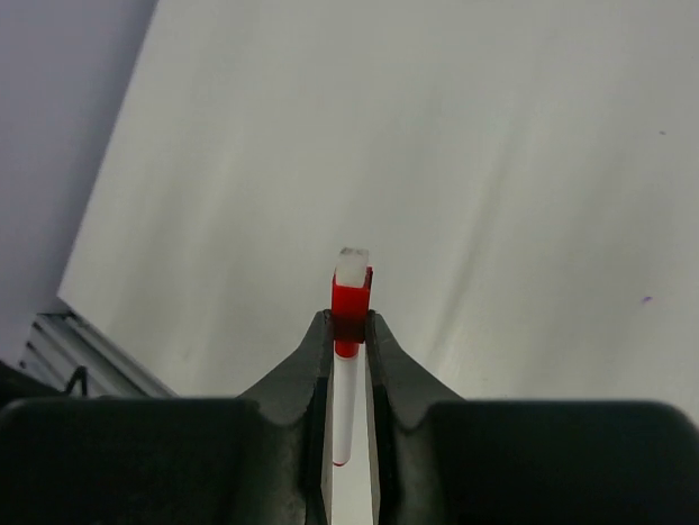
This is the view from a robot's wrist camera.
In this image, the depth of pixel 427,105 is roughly 13.1 in.
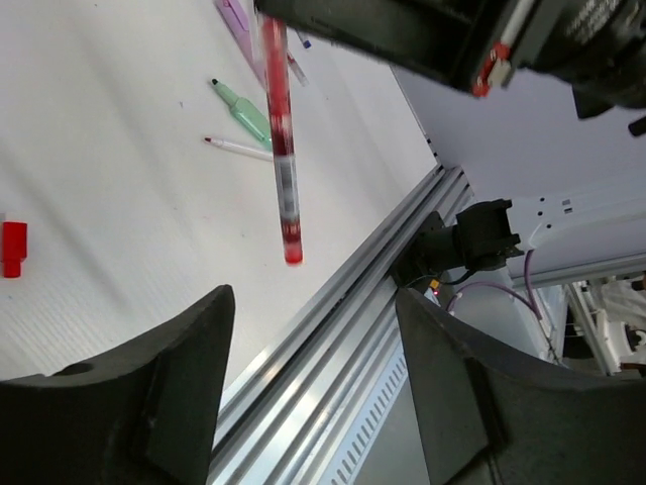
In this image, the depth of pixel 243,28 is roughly 17.1 in.
